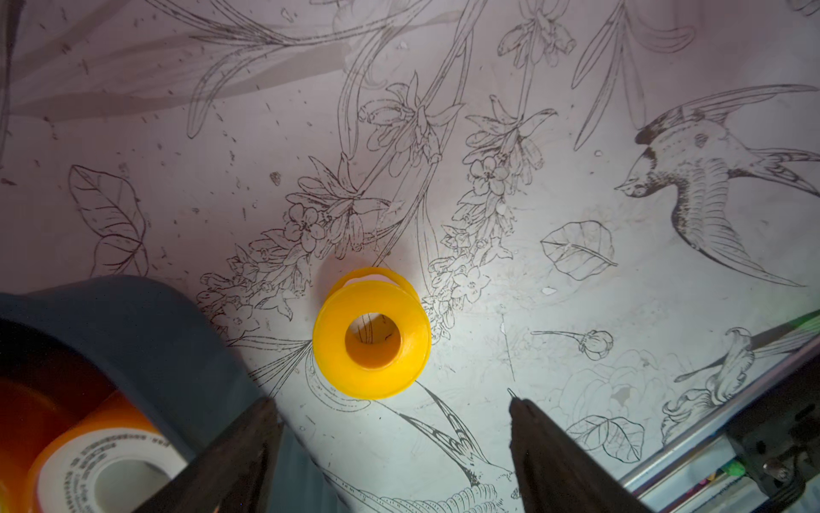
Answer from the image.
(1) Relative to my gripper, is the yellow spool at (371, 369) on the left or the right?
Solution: left
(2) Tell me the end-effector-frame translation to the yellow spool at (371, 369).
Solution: left: 1.3 cm, then down: 2.3 cm, then forward: 3.9 cm
